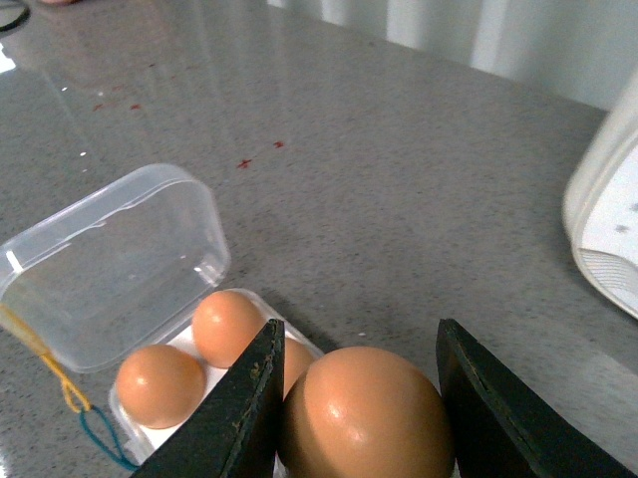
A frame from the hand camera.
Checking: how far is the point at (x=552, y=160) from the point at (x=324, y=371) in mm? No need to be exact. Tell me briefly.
The real-world distance between the point at (x=552, y=160) and the point at (x=324, y=371) is approximately 380 mm.
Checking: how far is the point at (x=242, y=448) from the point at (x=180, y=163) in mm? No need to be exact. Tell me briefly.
The real-world distance between the point at (x=242, y=448) and the point at (x=180, y=163) is approximately 406 mm.
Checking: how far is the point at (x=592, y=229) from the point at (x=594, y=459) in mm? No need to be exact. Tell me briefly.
The real-world distance between the point at (x=592, y=229) and the point at (x=594, y=459) is approximately 215 mm.
